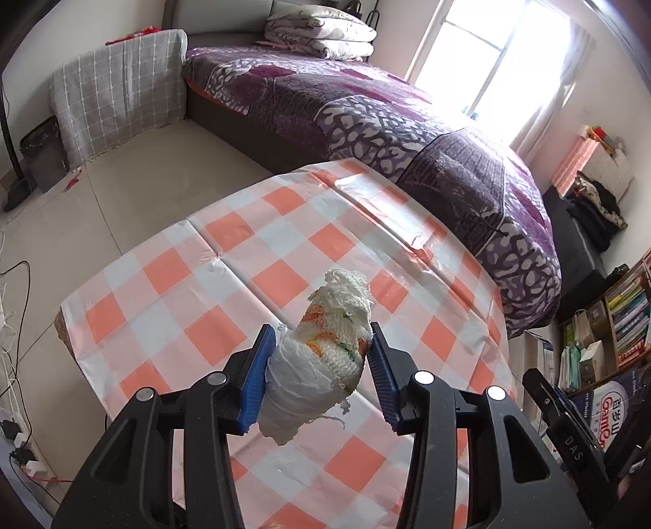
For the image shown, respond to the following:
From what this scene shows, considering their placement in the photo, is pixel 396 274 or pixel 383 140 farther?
pixel 383 140

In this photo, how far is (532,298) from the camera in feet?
1.494

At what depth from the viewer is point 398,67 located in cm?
185.8

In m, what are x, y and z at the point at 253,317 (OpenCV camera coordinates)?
(-0.083, 0.058, 0.297)

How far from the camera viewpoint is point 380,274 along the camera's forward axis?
387 millimetres

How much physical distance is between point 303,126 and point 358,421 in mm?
714

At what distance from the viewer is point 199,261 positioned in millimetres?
316

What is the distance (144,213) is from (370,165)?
0.702m

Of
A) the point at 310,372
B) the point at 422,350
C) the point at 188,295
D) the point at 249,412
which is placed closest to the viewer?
the point at 249,412

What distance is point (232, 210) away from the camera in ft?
1.232

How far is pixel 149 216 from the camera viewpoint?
648 mm

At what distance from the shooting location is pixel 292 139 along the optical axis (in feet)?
2.236

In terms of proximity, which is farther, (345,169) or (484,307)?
(345,169)

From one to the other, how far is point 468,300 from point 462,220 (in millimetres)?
217

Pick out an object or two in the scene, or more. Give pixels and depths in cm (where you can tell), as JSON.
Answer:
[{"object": "checked tablecloth", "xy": [252, 261], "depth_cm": 34.1}, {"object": "grey checked cushion", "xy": [118, 102]}, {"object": "carton", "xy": [606, 411]}]

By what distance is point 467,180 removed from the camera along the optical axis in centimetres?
51.5

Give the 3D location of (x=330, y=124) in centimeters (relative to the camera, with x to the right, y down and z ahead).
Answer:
(2.7, -39.2, 59.8)

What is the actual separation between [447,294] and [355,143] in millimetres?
436
